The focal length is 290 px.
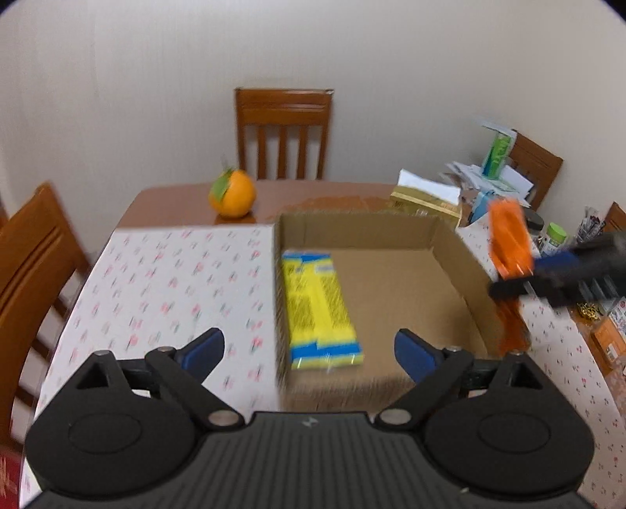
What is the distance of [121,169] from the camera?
3.647ft

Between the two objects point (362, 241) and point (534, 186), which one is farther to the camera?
point (534, 186)

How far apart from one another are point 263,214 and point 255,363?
0.952ft

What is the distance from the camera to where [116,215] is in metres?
1.257

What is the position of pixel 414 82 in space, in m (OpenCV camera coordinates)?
(0.463, -0.796, 1.041)

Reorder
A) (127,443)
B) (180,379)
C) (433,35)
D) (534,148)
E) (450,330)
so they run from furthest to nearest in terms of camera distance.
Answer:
(534,148), (433,35), (450,330), (180,379), (127,443)

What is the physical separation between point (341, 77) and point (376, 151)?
0.385m

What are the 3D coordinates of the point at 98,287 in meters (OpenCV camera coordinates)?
(-0.303, 0.035, 0.337)

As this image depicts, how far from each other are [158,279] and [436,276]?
39.3 centimetres

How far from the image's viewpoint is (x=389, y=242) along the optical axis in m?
0.430

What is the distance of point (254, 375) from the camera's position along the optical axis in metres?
0.277

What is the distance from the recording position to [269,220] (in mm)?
492

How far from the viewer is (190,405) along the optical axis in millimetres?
63

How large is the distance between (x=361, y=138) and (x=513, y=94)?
3.023 feet

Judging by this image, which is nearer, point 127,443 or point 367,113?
point 127,443

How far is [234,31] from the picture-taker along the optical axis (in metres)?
0.832

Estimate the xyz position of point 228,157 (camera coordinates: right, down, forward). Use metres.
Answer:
(-0.354, -0.461, 1.184)

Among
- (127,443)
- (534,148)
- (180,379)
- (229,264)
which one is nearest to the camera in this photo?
(127,443)

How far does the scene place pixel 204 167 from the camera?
1192 mm

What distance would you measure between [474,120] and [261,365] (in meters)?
1.489

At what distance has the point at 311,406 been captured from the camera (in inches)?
8.22

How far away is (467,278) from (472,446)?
1.151 ft

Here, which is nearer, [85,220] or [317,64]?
[317,64]
